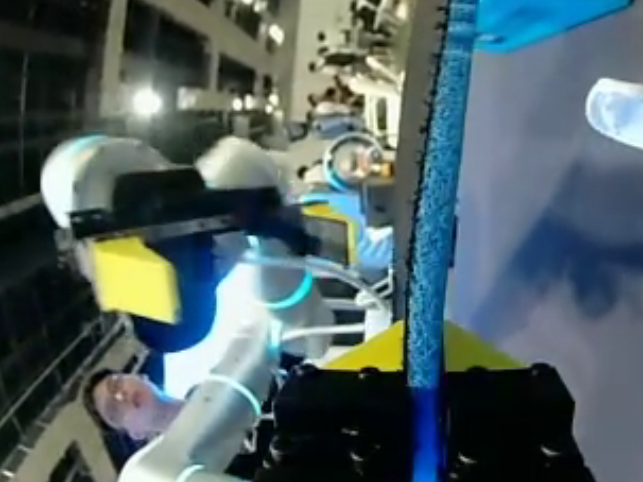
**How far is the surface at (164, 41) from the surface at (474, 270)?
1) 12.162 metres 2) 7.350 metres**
2)

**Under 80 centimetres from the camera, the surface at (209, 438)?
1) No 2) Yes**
2)

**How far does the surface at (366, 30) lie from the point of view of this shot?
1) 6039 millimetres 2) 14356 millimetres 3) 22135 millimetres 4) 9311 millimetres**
1)

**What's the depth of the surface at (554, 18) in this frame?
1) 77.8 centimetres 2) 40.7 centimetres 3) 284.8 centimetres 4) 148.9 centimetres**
2)

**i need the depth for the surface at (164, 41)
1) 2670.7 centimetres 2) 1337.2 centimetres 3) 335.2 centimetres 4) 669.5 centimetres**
4)

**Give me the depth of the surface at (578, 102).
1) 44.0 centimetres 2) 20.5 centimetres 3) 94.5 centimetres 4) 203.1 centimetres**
1)

